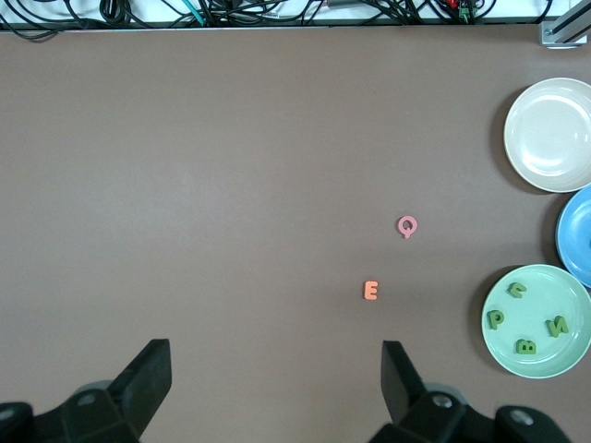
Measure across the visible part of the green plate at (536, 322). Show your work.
True span ≈ 19.7 cm
Edge pixels: (536, 265), (536, 377)
Span in the image = 377 - 265 = 112 px
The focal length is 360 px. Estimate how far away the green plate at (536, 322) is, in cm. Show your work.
Distance from the camera = focal length * true span / span in the image = 360 * 19.7 / 112 = 63.3 cm
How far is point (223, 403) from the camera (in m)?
0.632
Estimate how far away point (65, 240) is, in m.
0.625
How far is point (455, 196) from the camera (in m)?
0.638
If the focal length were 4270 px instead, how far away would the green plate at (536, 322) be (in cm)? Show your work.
Distance from the camera = focal length * true span / span in the image = 4270 * 19.7 / 112 = 751.1 cm
